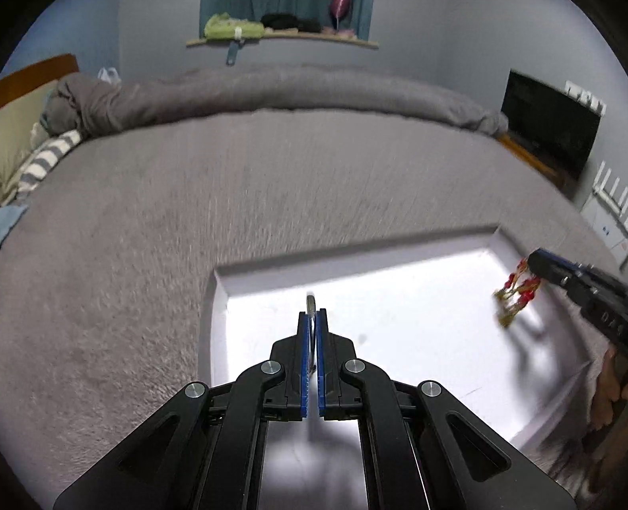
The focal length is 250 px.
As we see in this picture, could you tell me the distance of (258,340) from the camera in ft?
0.532

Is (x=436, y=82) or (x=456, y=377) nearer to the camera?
(x=456, y=377)

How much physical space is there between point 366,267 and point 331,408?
14.8cm

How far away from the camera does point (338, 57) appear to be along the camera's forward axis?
5.251 ft

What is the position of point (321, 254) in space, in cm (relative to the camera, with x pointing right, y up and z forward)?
(0.6, 0.1, 18.1)

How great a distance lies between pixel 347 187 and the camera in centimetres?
31.1

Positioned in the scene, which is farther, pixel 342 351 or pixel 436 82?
pixel 436 82

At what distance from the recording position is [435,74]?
5.664ft

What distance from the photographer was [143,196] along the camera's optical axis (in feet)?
0.915

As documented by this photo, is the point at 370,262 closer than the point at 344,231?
Yes

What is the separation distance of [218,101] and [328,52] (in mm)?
1722

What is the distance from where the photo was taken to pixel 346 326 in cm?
17.2

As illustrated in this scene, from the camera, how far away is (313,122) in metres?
0.506

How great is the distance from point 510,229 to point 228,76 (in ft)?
2.511

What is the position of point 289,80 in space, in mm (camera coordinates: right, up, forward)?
(-67, 484, 552)

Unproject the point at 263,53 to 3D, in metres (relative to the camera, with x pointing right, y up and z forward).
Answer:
(-0.411, 1.654, 1.473)

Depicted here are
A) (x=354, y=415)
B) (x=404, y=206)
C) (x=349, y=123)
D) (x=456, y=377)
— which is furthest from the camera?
(x=349, y=123)

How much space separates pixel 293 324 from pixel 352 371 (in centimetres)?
10.4

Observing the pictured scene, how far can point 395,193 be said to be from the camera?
1.011 feet

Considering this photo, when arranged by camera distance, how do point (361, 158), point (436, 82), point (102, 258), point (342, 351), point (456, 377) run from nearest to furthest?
point (342, 351) → point (456, 377) → point (102, 258) → point (361, 158) → point (436, 82)

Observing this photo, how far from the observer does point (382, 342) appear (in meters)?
0.163

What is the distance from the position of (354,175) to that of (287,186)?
10.0cm

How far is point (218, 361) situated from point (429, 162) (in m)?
0.454
